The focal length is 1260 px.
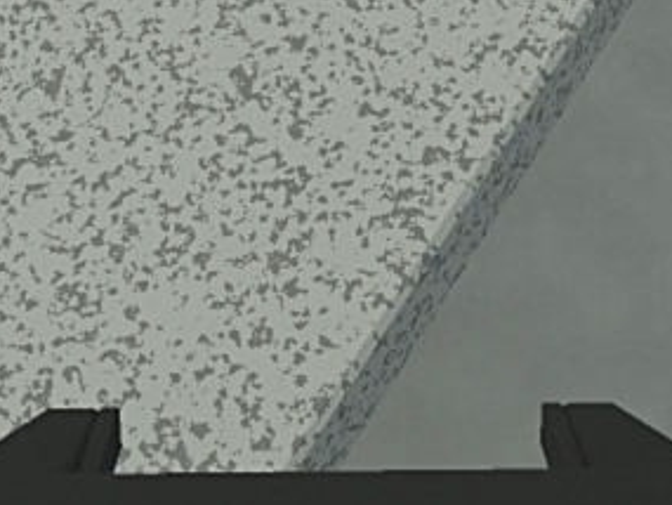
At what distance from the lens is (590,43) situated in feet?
1.045

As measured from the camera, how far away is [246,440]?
274 millimetres

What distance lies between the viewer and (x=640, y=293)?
1010mm

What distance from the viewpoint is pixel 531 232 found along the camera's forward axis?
1.048 m

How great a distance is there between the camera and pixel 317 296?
0.285 metres
